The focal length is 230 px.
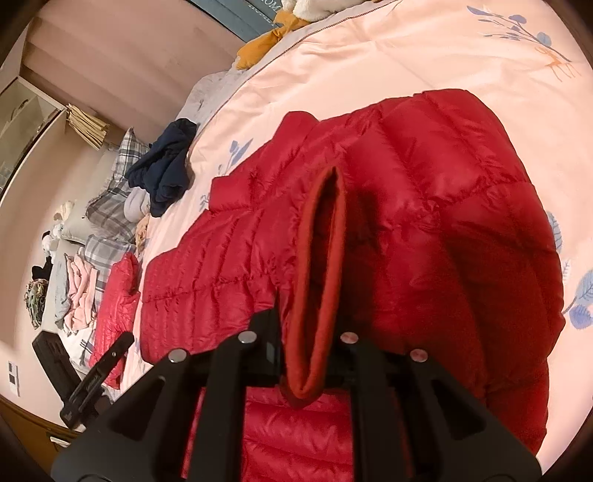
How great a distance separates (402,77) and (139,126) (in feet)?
5.348

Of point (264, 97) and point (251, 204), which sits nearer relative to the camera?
point (251, 204)

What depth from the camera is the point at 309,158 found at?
19.7 cm

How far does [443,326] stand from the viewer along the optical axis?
76mm

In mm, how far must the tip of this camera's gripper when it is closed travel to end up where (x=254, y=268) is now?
50

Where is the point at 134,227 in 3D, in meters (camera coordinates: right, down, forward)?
(-0.784, -0.043, 0.903)

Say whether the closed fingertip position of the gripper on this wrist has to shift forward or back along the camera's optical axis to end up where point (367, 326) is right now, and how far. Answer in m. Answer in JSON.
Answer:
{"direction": "back", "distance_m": 0.032}

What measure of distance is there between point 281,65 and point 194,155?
33.7cm

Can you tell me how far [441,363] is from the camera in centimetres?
7.0

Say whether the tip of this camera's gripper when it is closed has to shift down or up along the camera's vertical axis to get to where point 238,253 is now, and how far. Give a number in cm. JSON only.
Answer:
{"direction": "up", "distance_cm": 2.3}

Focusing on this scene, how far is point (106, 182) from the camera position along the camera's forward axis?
86.1 centimetres

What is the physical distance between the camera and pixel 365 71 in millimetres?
251

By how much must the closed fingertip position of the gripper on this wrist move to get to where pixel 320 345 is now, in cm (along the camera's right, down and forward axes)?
(0.7, 0.2, -5.6)

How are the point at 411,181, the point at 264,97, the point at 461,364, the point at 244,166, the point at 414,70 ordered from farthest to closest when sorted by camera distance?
1. the point at 264,97
2. the point at 244,166
3. the point at 414,70
4. the point at 411,181
5. the point at 461,364

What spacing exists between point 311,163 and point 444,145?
0.400 ft

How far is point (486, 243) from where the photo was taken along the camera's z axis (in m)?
0.070

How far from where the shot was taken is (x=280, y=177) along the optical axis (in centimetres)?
22.4

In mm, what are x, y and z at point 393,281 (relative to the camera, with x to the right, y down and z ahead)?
(45, 21, 99)

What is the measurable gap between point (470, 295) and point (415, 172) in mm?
64

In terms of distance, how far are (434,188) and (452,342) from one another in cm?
6.8

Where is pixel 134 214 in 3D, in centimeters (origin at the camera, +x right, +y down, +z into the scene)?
(-69.5, -9.0, 79.5)

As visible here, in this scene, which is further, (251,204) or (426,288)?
(251,204)

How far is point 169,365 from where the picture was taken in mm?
60

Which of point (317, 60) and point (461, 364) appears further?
point (317, 60)

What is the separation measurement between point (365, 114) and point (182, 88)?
1340 millimetres

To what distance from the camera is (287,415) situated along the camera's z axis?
0.110 metres

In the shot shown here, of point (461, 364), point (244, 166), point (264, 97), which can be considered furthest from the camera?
point (264, 97)
